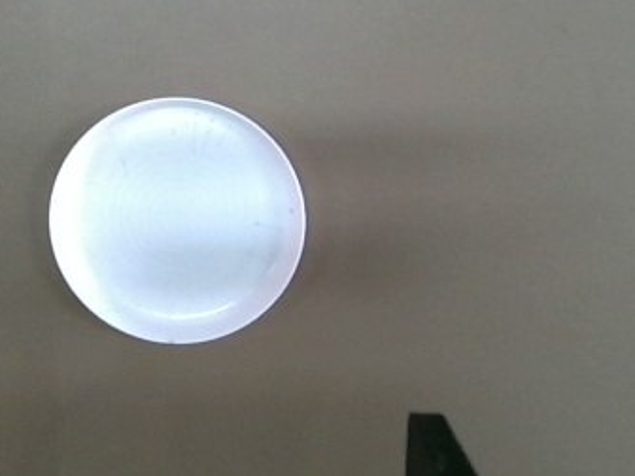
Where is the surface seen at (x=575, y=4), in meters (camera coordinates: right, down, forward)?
(0.185, -0.168, 0.528)

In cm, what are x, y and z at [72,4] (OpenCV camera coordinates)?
(-17.1, -16.3, 48.6)

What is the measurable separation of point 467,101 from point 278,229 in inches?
6.60

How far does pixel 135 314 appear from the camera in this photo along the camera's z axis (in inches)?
21.70

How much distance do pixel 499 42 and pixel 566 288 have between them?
199 mm

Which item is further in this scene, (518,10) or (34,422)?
(34,422)

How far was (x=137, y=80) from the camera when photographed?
50.7cm

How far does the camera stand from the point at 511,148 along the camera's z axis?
1.818ft

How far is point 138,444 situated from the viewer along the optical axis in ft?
1.94

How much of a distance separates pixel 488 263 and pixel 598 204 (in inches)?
3.68

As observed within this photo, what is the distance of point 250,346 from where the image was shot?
576 millimetres

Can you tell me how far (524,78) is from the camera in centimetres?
54.0

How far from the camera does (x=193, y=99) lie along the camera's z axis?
49.8cm

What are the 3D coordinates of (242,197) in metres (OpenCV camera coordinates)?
(-0.056, -0.030, 0.539)

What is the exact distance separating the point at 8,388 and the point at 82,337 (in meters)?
0.07

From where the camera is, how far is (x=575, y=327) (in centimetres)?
60.3

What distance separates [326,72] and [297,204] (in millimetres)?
97

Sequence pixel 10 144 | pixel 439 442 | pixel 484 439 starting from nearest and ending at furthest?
pixel 439 442, pixel 10 144, pixel 484 439

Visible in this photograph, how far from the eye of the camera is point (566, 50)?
537 mm

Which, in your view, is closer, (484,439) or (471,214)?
(471,214)

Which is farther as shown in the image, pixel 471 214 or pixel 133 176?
pixel 471 214

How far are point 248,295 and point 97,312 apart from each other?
4.45 inches

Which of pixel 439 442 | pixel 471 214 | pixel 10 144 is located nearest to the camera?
pixel 439 442
